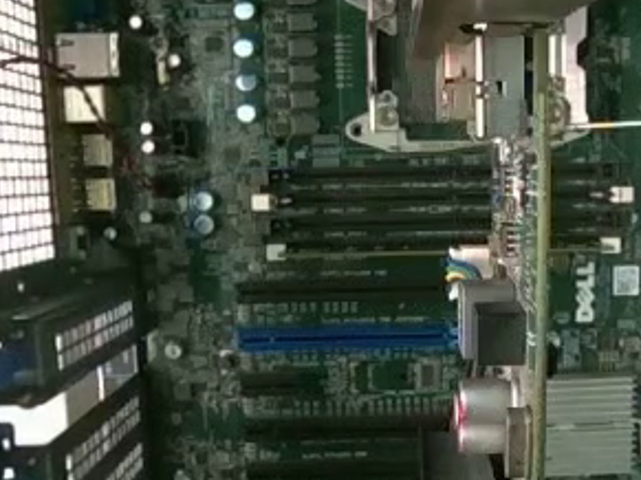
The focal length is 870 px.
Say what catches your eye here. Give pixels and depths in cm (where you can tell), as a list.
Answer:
- graphics card (527,329)
- main board (360,86): 36.7 cm

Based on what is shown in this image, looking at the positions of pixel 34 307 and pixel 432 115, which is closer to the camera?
pixel 34 307

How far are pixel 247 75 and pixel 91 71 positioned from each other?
2.37 inches

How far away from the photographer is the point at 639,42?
356mm

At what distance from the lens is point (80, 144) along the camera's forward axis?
36.4 centimetres

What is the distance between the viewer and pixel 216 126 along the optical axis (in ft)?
1.227

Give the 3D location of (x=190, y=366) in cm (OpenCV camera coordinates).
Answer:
(-5.6, 5.6, 38.4)

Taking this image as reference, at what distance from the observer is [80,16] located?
0.366 m

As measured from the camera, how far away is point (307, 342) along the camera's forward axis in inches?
14.76

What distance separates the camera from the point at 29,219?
0.326 metres

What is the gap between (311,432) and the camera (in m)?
0.380

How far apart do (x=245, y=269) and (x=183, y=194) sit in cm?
4.1

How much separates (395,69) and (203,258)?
0.114m

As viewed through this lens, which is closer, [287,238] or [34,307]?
[34,307]

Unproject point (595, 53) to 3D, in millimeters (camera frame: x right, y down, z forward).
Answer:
(115, -78, 357)

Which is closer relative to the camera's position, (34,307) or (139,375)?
(34,307)

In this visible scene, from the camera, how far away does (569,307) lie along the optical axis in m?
0.366

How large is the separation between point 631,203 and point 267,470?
0.640 ft
